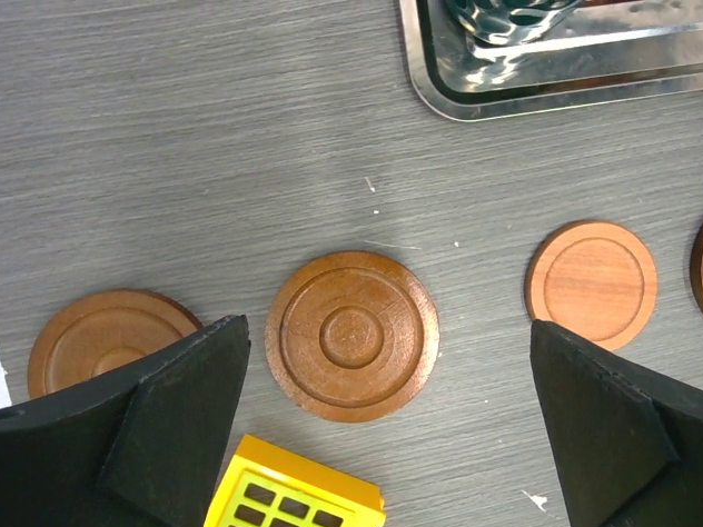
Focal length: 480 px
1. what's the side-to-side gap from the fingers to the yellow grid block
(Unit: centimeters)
Approximately 6.4 centimeters to the left.
